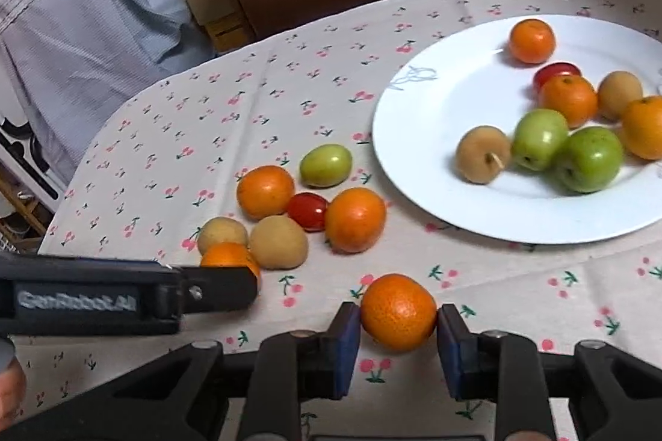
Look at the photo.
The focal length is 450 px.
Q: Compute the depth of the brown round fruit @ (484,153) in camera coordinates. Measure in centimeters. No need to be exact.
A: 21 cm
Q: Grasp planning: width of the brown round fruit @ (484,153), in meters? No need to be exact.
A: 0.03 m
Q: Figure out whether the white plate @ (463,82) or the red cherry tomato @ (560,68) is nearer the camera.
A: the red cherry tomato
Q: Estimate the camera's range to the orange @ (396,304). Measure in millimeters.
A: 141 mm
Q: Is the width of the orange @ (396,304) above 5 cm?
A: no
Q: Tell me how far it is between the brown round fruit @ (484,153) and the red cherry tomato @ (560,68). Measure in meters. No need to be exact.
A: 0.09 m
